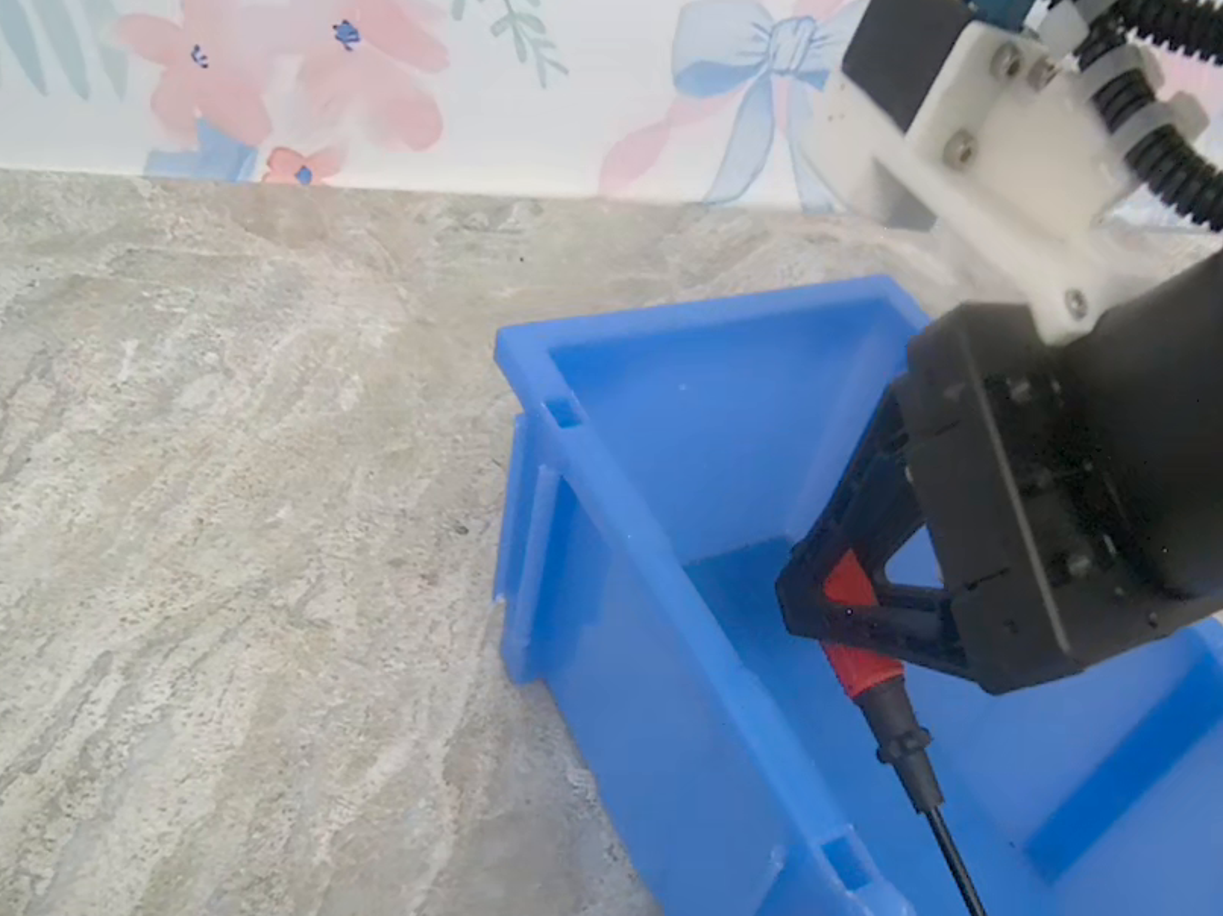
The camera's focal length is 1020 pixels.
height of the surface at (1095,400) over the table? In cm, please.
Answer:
19.5 centimeters
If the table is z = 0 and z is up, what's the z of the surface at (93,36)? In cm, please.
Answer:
4.7 centimeters
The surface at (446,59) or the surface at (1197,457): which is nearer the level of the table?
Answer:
the surface at (446,59)
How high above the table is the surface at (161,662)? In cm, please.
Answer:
0.0 centimeters
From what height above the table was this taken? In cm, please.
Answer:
29.3 centimeters
